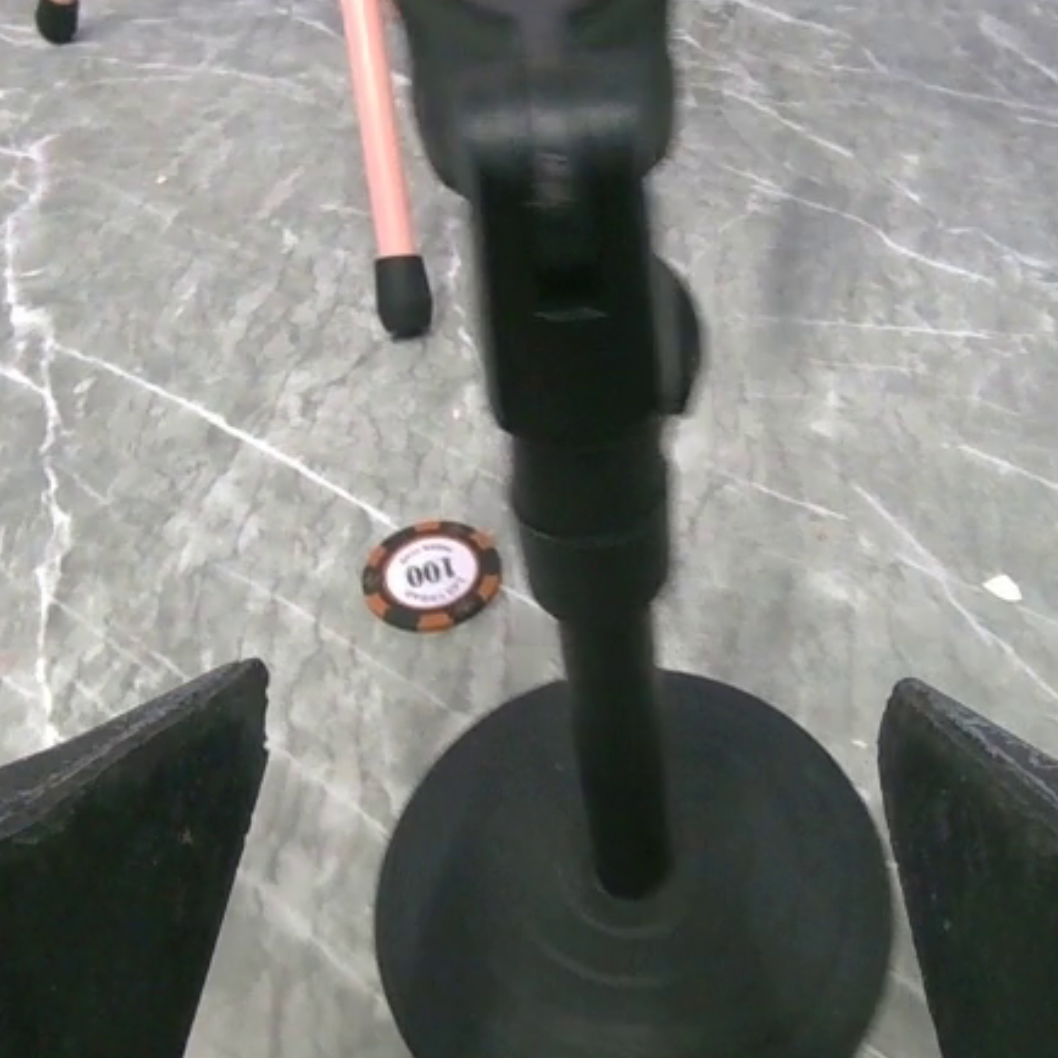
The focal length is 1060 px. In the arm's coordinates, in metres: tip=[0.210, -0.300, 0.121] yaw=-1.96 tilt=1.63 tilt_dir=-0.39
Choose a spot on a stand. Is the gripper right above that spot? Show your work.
Stand: at (635, 925)
Spot straight below the gripper: (611, 963)
Gap right in the image ≈ 0.005 m
Gap up in the image ≈ 0.007 m
Image right, in the arm's axes = (cos(yaw), sin(yaw)) = (cos(-1.96), sin(-1.96)) = (-0.379, -0.925)
Image up, in the arm's axes = (-sin(yaw), cos(yaw)) = (0.925, -0.379)
Move = gap right × image right + gap up × image up = 0.005 × (-0.379, -0.925) + 0.007 × (0.925, -0.379) = (0.005, -0.007) m
Goal = tip + move = (0.210, -0.300) + (0.005, -0.007) = (0.215, -0.307) m
Distance to move = √(0.005² + (-0.007)²) = 0.009 m
Lined up (within 0.02 m)? 0.009 < 0.02, so yes
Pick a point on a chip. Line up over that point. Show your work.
Chip: at (432, 566)
Spot straight below the gripper: (611, 963)
Gap right in the image ≈ -0.054 m
Gap up in the image ≈ 0.119 m
Image right, in the arm's axes = (cos(yaw), sin(yaw)) = (cos(-1.96), sin(-1.96)) = (-0.379, -0.925)
Image up, in the arm's axes = (-sin(yaw), cos(yaw)) = (0.925, -0.379)
Move = gap right × image right + gap up × image up = -0.054 × (-0.379, -0.925) + 0.119 × (0.925, -0.379) = (0.131, 0.005) m
Goal = tip + move = (0.210, -0.300) + (0.131, 0.005) = (0.341, -0.295) m
Distance to move = √(0.131² + 0.005²) = 0.131 m
Already lined up (within 0.02 m)? 0.131 ≥ 0.02, so no
